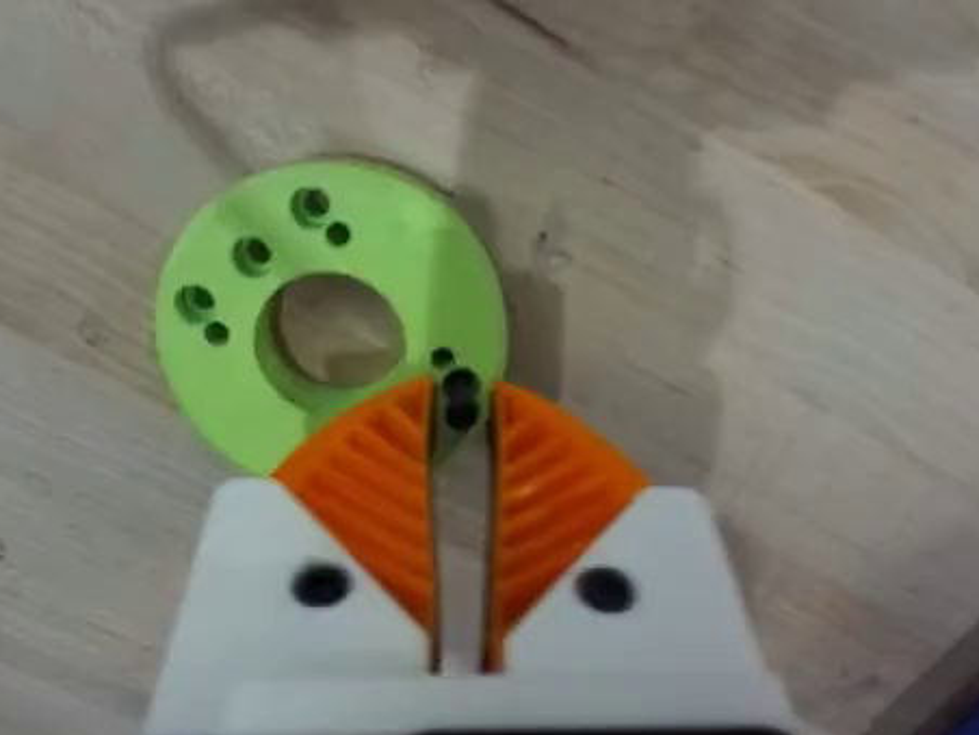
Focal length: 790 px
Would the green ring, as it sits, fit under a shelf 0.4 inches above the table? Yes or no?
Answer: No.
